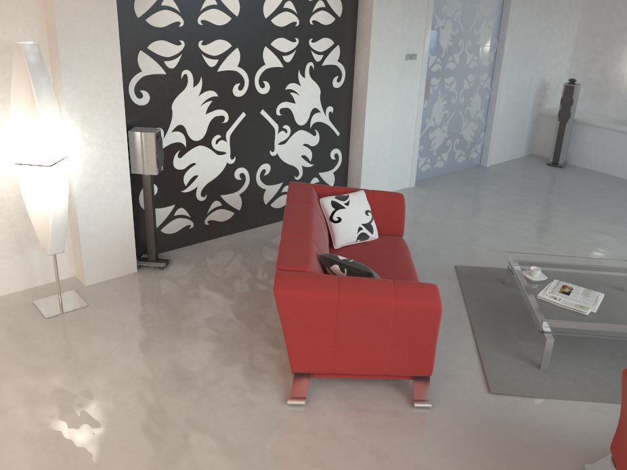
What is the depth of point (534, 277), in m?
4.32
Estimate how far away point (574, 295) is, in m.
4.08
